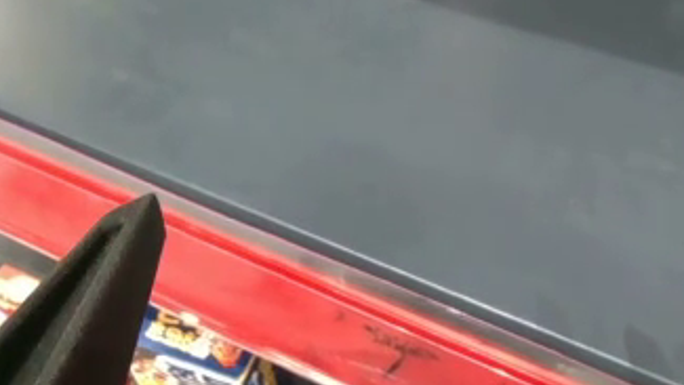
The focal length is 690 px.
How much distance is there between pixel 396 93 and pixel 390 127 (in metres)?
0.02

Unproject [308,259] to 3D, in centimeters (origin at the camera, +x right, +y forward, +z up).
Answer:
(-1.1, 23.9, -2.4)

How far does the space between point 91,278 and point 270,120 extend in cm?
18.1

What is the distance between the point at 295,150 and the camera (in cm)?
26.6

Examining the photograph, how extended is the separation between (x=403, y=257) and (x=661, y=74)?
152 mm

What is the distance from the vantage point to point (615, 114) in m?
0.28

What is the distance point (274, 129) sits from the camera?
10.76 inches

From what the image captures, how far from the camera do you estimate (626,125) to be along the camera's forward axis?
0.907 feet

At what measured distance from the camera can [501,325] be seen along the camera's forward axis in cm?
21.9

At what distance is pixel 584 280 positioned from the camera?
9.02 inches

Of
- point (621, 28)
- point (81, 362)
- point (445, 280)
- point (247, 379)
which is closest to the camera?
point (81, 362)

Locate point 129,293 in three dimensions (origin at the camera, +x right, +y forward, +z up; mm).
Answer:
(-32, 106, -16)

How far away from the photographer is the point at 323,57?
30.0cm

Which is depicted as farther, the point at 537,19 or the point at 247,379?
the point at 247,379

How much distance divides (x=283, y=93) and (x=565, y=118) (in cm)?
11.6

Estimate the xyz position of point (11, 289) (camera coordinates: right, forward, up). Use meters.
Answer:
(-0.295, 0.626, -0.088)

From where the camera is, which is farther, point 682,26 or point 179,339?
point 179,339

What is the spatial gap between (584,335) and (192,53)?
19.7 centimetres

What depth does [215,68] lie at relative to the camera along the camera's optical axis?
296 mm

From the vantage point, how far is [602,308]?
222mm

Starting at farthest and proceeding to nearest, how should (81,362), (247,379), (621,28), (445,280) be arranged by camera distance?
(247,379)
(621,28)
(445,280)
(81,362)

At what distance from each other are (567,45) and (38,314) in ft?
0.88

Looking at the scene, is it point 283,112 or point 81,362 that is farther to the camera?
point 283,112
